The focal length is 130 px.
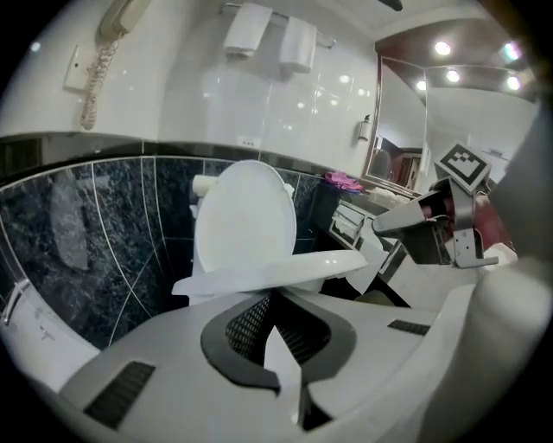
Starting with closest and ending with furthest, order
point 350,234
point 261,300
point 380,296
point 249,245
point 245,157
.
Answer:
point 261,300 < point 249,245 < point 350,234 < point 245,157 < point 380,296

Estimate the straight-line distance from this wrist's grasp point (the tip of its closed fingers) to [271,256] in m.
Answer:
0.391

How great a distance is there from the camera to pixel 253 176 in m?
0.412

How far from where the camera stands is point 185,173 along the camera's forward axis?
494 millimetres

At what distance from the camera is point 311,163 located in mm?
648

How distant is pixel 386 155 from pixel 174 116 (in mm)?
1243

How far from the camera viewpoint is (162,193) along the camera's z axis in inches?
19.33

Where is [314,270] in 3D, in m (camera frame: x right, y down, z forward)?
(0.030, 0.038, 0.091)

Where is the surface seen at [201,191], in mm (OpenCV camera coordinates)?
(-283, -109, 467)

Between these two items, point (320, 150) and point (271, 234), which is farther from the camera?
point (320, 150)

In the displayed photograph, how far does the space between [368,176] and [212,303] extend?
40.84 inches

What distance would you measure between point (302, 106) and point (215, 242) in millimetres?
714

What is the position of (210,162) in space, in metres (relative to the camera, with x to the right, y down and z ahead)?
(-0.278, -0.250, 0.510)

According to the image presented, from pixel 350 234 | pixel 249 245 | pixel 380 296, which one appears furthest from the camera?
pixel 380 296

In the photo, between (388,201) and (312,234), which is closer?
(388,201)

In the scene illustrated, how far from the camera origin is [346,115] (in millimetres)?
578

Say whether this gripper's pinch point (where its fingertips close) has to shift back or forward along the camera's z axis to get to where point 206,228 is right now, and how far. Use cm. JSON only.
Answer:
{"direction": "forward", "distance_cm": 28.0}

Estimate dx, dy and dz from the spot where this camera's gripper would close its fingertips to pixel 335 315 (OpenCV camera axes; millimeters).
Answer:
(26, -1, -51)

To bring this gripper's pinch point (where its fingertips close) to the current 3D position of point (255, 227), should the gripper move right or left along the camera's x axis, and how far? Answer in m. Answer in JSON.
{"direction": "left", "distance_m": 0.074}

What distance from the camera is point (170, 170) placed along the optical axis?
468 mm

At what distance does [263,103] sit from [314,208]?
598 mm

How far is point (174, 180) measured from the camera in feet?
1.611

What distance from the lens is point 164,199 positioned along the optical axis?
1.660ft

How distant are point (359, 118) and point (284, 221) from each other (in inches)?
32.05

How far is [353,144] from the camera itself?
0.668 m

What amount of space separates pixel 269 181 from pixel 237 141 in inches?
10.44

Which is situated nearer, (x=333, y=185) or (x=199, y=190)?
(x=199, y=190)
